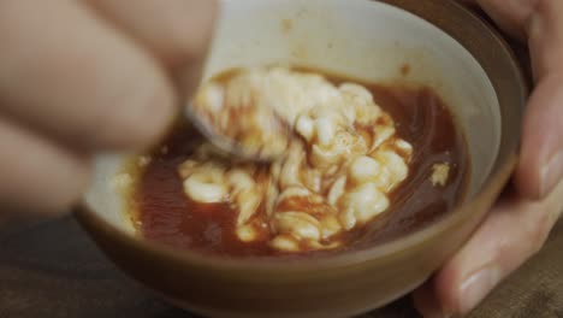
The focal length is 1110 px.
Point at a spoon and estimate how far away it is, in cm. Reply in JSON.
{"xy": [230, 141], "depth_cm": 33.6}
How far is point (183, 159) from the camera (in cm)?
34.6
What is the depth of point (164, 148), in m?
0.351
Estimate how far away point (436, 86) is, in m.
0.359
